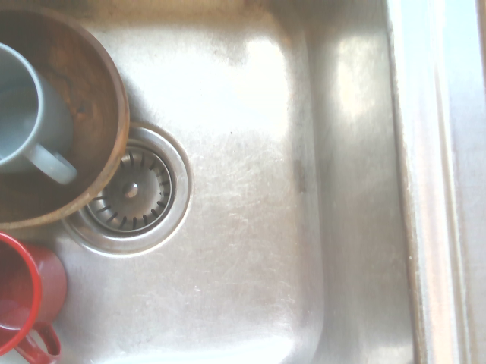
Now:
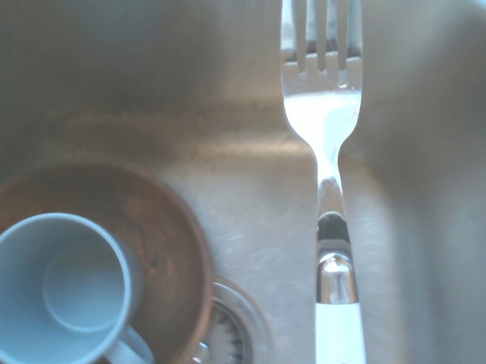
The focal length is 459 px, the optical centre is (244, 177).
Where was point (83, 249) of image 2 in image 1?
[11, 94]
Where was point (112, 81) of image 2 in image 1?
out of view
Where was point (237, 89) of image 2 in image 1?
out of view
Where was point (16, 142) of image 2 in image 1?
out of view
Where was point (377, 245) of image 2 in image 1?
[282, 81]
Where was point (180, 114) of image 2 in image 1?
out of view
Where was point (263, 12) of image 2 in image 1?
out of view
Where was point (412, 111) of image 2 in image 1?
out of view
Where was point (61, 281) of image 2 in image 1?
out of view
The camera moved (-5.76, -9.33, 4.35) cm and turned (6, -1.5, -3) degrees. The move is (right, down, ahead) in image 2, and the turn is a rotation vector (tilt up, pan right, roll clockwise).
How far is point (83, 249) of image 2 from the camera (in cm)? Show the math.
Same point in image 1: (11, 94)
Lens distortion: small
Without the rotation = (11, 94) rotated by (-6, 1.5, 3) degrees = (32, 132)
Disparity in y = 132 - 249 = -117 px
Pixels from centre = 132 - 177 = -45 px
Depth = (focal length × move down - pixels from centre × move ahead) / disparity = (459 × (-9.33) - (-45) × 4.35) / (-117) = (-4282.47 - (-195.75)) / (-117) = -4086.72 / (-117) = 34.9 cm
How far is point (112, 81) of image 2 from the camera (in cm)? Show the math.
Same point in image 1: out of view, so can't triangulate
Depth by eye ≈ 35.9 cm
